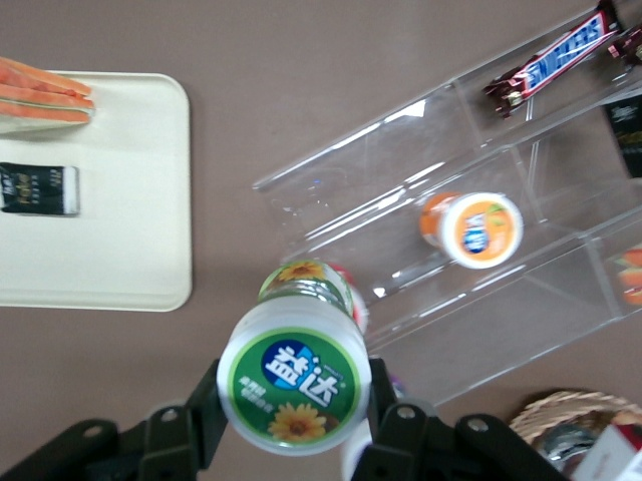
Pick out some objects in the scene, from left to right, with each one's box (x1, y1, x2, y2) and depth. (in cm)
- white rectangular tray: [0, 72, 192, 312], 44.8 cm
- black wrapped snack: [0, 162, 79, 215], 41.1 cm
- sandwich: [0, 57, 95, 133], 37.0 cm
- clear plastic tray: [255, 15, 642, 404], 45.1 cm
- chocolate bar: [484, 0, 623, 118], 38.5 cm
- woven basket: [510, 391, 642, 448], 41.3 cm

